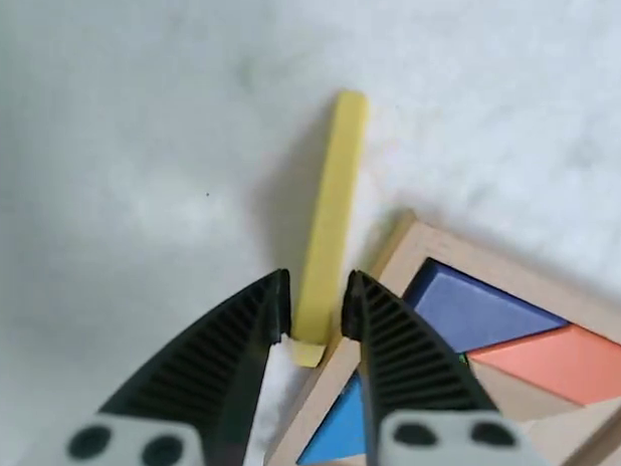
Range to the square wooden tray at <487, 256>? Roughly 0.139 m from the viewpoint.
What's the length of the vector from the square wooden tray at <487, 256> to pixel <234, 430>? Approximately 0.091 m.
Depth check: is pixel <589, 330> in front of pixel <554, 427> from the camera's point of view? Yes.
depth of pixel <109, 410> Looks like 0.081 m.
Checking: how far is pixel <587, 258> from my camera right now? The camera is 0.144 m from pixel <587, 258>.
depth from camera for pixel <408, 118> It's roughly 0.128 m from the lens.
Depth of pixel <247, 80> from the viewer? Looks like 0.125 m.
